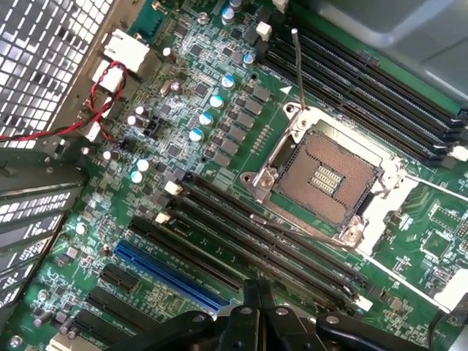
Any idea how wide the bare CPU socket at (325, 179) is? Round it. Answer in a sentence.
In reality, the bare CPU socket at (325, 179) is 0.06 m wide.
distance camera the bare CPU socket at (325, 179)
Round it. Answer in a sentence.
From the lens, the bare CPU socket at (325, 179) is about 0.20 m away.
